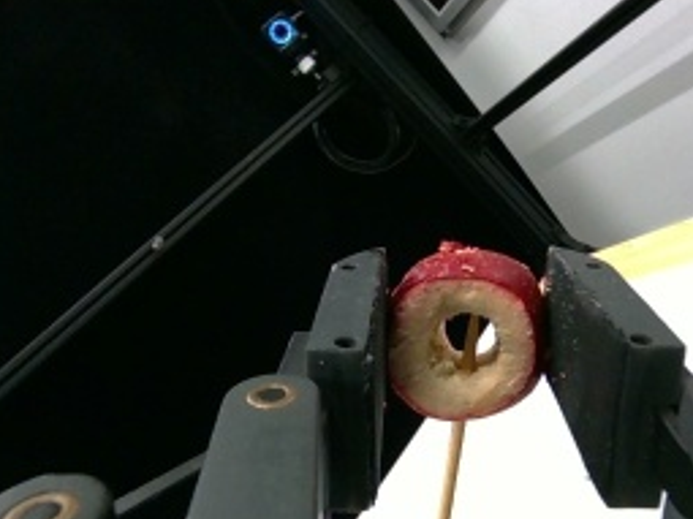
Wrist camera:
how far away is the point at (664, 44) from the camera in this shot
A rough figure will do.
138 centimetres
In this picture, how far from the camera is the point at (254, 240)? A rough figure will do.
138 centimetres
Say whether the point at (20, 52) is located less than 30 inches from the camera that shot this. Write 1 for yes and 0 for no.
0
